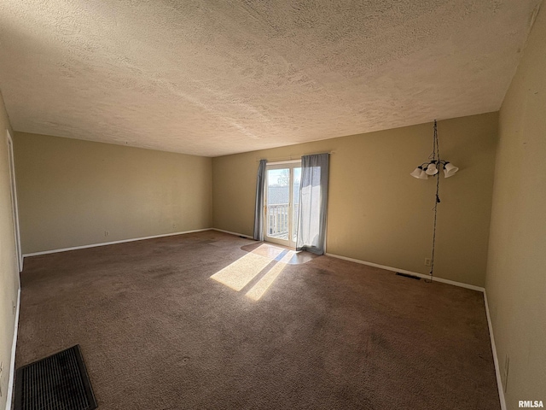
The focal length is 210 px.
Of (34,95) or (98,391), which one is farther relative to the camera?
(34,95)

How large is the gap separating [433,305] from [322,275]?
4.67 feet

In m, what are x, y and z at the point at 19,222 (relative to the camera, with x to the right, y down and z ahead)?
(-4.66, 0.32, 3.89)

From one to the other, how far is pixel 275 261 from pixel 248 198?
2.42 metres

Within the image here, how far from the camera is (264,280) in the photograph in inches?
125

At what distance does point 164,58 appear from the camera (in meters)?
1.67

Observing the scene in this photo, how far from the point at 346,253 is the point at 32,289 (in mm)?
4746

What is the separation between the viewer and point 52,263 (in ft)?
12.1

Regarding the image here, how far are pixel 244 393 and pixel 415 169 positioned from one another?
3.39 meters

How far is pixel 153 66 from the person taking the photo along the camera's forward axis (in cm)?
178

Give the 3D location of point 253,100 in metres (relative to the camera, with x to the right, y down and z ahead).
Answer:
(-0.22, -1.21, 2.45)

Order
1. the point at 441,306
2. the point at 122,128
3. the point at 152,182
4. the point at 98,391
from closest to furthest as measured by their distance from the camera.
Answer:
1. the point at 98,391
2. the point at 441,306
3. the point at 122,128
4. the point at 152,182

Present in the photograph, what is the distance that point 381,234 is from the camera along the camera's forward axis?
3670 mm

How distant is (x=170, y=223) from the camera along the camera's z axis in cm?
614

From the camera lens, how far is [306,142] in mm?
4613

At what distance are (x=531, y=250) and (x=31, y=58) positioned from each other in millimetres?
3580

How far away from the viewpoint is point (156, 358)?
66.3 inches

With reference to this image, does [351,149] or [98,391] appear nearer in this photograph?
[98,391]

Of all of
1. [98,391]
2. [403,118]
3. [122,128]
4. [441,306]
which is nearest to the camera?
[98,391]

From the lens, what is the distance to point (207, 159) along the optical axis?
685 centimetres

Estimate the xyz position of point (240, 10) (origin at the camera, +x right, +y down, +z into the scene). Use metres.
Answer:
(-0.19, -1.11, 1.21)

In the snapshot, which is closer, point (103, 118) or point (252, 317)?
point (252, 317)

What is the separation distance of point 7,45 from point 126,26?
98cm
